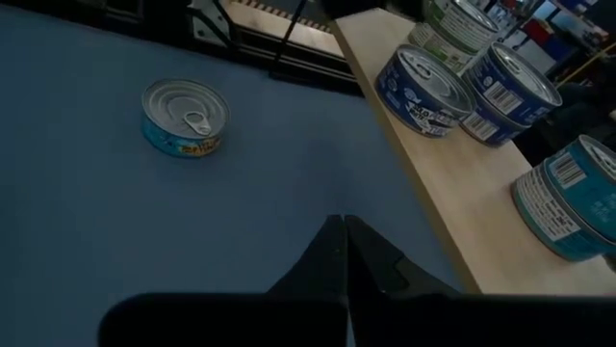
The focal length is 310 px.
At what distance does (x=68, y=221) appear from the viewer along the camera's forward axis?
24.1 centimetres

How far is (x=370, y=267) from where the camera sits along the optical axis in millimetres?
69

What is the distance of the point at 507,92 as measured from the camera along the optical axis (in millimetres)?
277

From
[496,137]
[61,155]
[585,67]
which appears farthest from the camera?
[585,67]

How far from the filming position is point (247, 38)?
1.582 feet

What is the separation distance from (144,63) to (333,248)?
393 millimetres

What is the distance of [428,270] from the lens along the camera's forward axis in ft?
1.26

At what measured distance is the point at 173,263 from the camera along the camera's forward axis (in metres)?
0.26

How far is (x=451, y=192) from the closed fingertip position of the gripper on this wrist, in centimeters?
15.9

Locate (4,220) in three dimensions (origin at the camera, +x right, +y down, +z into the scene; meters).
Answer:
(-0.221, 0.032, 0.223)

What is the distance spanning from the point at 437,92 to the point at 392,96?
0.04m

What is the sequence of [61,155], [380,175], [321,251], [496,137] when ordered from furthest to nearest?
1. [380,175]
2. [496,137]
3. [61,155]
4. [321,251]

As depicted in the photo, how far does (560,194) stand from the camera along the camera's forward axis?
0.24 metres

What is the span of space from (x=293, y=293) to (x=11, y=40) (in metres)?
0.42

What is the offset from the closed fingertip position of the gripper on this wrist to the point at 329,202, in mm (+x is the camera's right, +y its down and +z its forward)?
(11, 14, 268)

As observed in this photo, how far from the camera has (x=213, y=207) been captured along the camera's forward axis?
0.998ft

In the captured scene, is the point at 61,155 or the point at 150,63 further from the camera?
the point at 150,63

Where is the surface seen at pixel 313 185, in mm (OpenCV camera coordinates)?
(2, 12, 382)

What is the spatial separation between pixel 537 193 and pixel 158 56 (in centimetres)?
43.4

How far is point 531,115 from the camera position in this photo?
28.4 cm

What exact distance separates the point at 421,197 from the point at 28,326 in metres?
0.27

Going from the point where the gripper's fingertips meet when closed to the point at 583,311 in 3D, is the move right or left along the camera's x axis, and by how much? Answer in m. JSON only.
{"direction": "right", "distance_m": 0.019}

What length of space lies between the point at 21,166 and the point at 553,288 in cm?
41.6

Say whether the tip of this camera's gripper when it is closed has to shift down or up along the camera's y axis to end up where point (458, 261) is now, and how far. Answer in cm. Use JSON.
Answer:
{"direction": "down", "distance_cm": 3.6}

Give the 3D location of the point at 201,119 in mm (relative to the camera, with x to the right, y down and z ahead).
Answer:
(-112, -58, 321)

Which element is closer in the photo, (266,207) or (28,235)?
(28,235)

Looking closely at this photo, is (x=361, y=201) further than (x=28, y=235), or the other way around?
(x=361, y=201)
